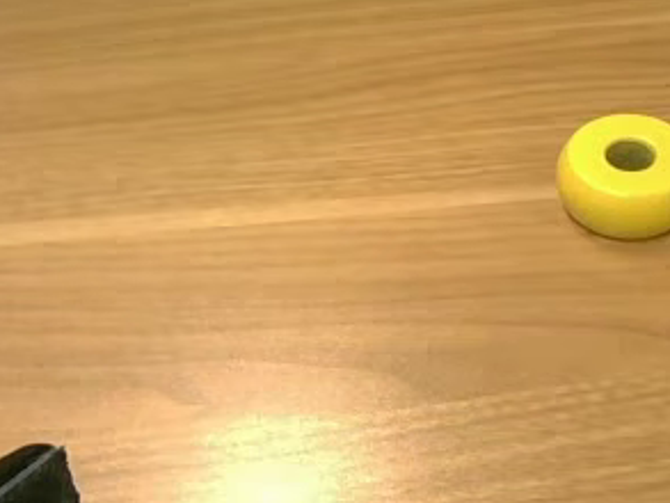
Looking at the point at (x=44, y=483) and the point at (x=549, y=156), the one further back is the point at (x=549, y=156).
The distance from the point at (x=383, y=284) to the point at (x=655, y=417) is 0.094 metres.
The point at (x=179, y=350) appears at a camera distance of 0.283 metres.
distance from the point at (x=549, y=156) to the point at (x=238, y=332) is roughly 0.126 metres
From the point at (x=44, y=483) to the point at (x=179, y=350) it is 0.202 metres.
The camera's distance to the point at (x=238, y=332) comes out to 0.284 metres.
